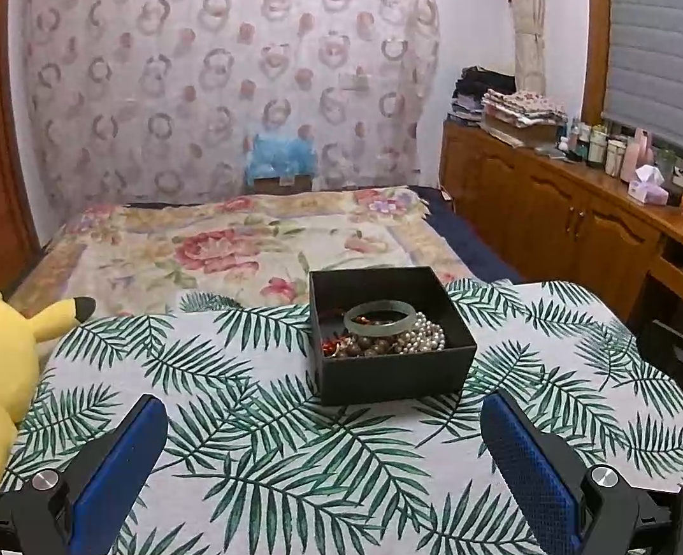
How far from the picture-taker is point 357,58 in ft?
6.191

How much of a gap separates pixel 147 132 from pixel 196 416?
1.958 meters

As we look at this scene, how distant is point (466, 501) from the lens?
240 millimetres

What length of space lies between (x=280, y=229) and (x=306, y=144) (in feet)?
3.189

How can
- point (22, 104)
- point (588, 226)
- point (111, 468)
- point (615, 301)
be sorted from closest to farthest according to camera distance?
point (111, 468) → point (615, 301) → point (588, 226) → point (22, 104)

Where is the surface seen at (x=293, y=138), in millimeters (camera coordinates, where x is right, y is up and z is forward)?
(-259, 763, 2048)

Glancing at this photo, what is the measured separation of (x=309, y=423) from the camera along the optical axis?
301 millimetres

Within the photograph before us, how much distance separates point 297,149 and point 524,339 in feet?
6.098

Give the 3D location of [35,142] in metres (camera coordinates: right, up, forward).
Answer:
(-1.688, 0.770, 1.596)

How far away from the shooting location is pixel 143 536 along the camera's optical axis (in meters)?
0.199

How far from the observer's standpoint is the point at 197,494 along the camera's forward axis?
0.236 m

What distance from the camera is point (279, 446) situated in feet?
0.916

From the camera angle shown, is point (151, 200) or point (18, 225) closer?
point (18, 225)

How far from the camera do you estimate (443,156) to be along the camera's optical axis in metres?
2.271

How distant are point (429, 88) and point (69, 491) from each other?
2371 mm

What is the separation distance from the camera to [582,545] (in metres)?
0.048

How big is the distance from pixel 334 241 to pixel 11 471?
1067 mm

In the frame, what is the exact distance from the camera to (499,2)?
1.817 m

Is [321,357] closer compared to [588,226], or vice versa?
[321,357]

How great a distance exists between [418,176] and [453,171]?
0.714ft

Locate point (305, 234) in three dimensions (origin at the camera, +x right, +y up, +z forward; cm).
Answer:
(-11.5, 13.9, 125.1)

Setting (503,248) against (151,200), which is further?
(151,200)

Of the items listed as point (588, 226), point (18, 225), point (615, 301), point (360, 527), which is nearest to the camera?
point (360, 527)
